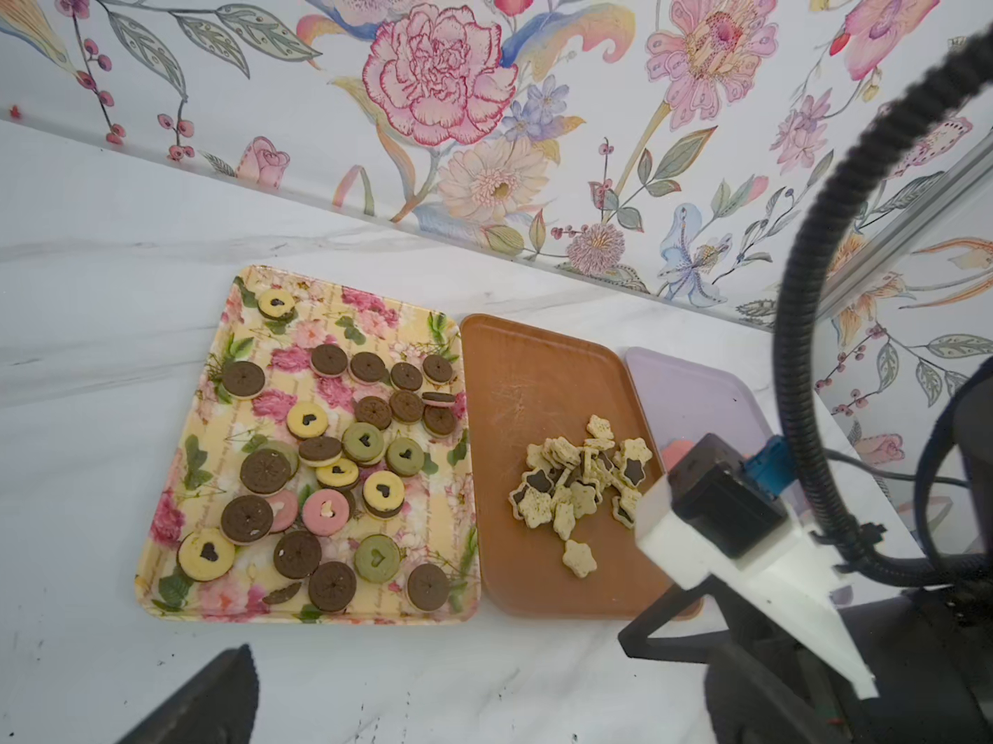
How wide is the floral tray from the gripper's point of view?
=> About 8.5 inches across.
